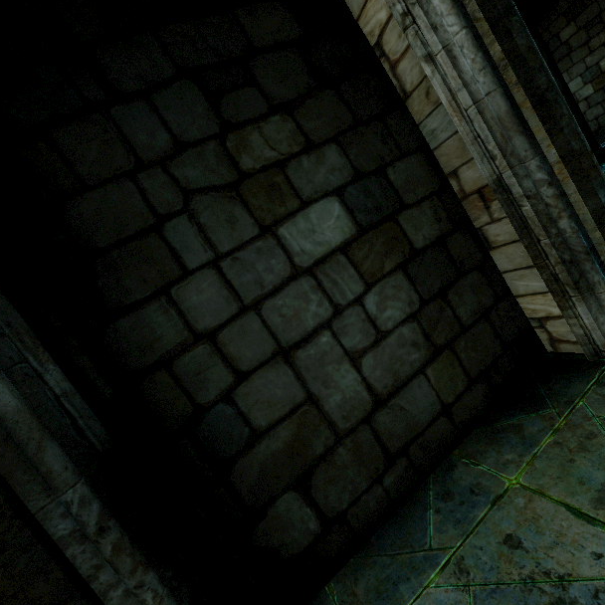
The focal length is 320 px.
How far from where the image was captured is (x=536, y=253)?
2.30 m

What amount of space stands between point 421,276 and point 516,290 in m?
0.93

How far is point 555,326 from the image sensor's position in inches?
102

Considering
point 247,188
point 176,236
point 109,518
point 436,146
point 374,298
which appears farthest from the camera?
point 436,146

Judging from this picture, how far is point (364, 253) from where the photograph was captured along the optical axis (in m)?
2.34

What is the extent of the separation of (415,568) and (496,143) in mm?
2693

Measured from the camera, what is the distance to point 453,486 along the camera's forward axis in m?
2.12

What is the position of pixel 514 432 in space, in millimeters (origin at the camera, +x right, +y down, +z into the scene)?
(1487, 912, 2223)

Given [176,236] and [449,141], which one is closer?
[176,236]

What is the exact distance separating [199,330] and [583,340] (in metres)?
2.76

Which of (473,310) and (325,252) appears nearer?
(325,252)

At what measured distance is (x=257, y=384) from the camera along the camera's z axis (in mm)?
2013

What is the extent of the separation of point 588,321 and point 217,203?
2.76 m

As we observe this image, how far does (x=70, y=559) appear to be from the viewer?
1166 mm

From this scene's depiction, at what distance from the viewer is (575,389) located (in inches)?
88.6

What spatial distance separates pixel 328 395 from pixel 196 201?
1531mm

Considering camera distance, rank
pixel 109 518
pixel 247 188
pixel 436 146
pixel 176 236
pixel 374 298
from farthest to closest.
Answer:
pixel 436 146, pixel 374 298, pixel 247 188, pixel 176 236, pixel 109 518

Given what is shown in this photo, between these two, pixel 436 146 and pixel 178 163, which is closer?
pixel 178 163

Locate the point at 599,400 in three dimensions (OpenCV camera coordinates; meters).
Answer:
(1.93, 0.64, 2.06)

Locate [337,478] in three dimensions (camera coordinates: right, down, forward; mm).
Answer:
(233, 1168, 2107)

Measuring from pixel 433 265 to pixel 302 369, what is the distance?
4.35 ft

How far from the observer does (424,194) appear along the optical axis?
2.54 meters

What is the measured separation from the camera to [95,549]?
3.91 ft
